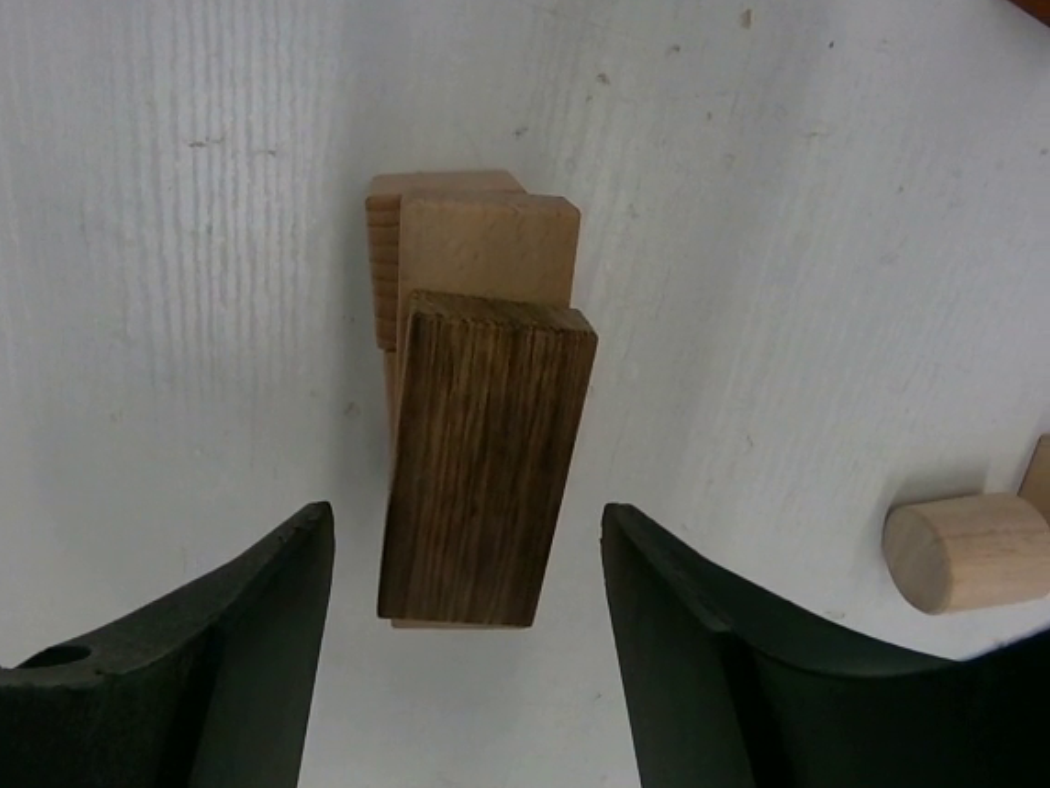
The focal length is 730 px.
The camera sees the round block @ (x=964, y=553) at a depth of 0.18 m.
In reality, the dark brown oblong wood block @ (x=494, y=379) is 0.03 m wide.
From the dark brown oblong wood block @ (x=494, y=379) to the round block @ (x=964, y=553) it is 0.14 m.
